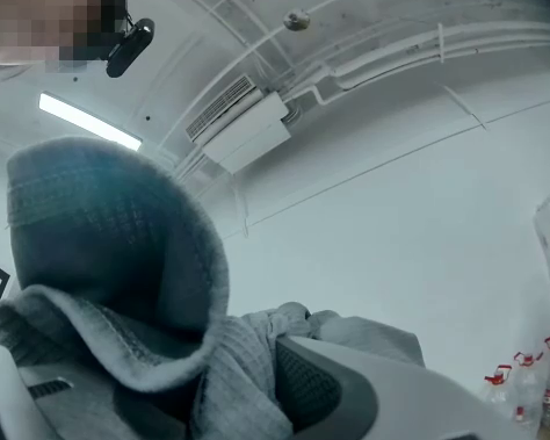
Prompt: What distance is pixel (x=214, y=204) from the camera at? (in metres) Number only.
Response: 2.59

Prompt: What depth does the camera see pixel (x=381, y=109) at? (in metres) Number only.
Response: 1.67

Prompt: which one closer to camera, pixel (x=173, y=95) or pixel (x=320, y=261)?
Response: pixel (x=320, y=261)

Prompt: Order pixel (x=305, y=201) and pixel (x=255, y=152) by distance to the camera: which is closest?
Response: pixel (x=305, y=201)

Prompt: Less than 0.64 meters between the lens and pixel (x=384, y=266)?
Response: No

